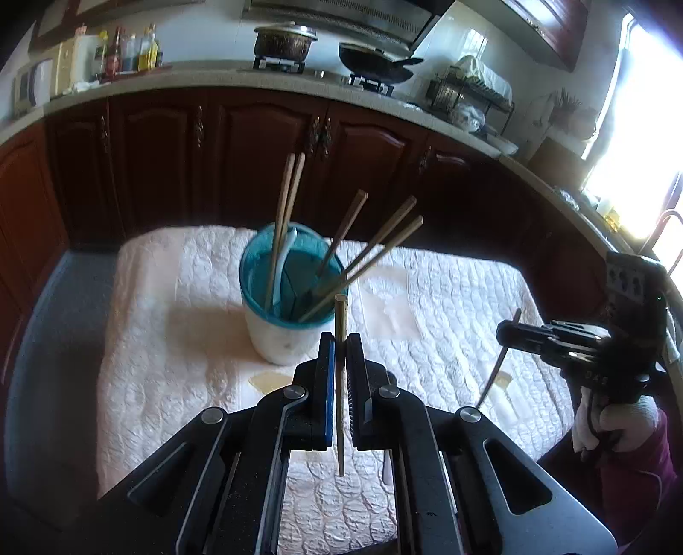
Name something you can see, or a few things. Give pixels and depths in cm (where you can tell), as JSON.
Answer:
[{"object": "quilted white cloth", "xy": [448, 299], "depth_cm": 49.1}, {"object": "wooden chopstick", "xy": [340, 312], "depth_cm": 11.6}, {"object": "slanted chopstick", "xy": [495, 371]}]

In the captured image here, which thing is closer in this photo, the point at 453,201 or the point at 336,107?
the point at 336,107

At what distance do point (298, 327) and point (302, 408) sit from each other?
173mm

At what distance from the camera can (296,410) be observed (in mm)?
74

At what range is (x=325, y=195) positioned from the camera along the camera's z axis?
0.98 meters

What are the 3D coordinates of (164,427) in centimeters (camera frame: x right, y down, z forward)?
(-19.5, 16.7, 21.4)

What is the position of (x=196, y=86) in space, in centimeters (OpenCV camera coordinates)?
(-44.1, -60.1, 56.7)

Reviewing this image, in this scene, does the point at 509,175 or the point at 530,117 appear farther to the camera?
the point at 530,117

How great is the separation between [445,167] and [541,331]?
99.2 centimetres

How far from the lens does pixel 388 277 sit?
46.0 cm

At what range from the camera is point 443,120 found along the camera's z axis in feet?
2.87

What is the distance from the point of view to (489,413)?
0.34 meters

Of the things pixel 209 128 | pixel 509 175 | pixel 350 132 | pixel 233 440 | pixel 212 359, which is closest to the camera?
pixel 233 440

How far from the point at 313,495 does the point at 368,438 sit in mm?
242

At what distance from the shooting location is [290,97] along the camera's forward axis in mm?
681

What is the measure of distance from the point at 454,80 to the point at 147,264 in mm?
1539

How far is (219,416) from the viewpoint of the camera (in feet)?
0.21

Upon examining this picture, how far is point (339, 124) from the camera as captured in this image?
78.1 cm
